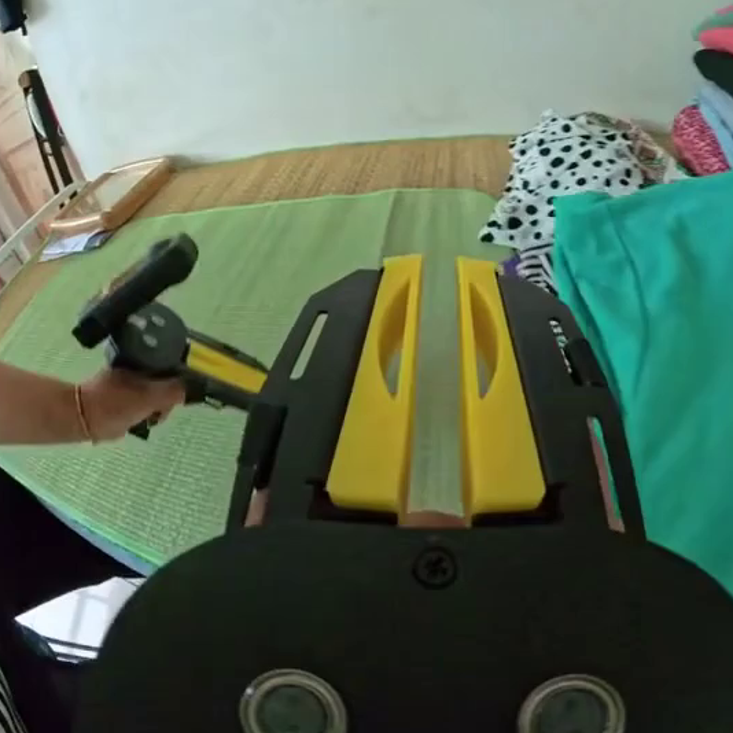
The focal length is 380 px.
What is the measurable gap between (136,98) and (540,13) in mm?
1168

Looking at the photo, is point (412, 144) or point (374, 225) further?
point (412, 144)

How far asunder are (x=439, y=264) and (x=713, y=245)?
0.381 m

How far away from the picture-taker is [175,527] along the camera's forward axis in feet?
1.325

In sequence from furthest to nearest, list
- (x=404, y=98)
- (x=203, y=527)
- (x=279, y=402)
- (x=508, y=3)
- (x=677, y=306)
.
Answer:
1. (x=404, y=98)
2. (x=508, y=3)
3. (x=203, y=527)
4. (x=677, y=306)
5. (x=279, y=402)

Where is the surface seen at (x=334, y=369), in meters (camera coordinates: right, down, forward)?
(-0.007, 0.001, 0.085)

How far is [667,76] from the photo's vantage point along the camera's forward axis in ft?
1.712

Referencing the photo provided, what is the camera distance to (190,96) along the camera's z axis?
2.857 ft

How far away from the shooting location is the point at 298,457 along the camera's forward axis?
0.073 m

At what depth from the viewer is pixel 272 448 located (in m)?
0.077

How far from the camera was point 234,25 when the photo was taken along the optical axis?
0.686 m

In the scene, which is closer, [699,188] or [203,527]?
[699,188]

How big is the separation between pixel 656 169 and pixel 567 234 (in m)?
0.472

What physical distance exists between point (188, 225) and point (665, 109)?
1.191 meters

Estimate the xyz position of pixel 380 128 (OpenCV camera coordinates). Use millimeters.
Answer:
(19, -592, 848)

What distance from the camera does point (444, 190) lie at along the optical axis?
0.670 meters

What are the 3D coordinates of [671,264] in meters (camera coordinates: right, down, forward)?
(0.234, -0.068, 0.228)

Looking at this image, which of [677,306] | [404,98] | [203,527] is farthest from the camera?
[404,98]

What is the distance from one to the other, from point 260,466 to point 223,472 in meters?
0.402

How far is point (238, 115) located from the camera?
898 mm

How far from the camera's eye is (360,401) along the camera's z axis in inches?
3.12

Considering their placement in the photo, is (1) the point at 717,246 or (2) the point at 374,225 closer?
(1) the point at 717,246

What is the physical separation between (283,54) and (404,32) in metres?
0.312
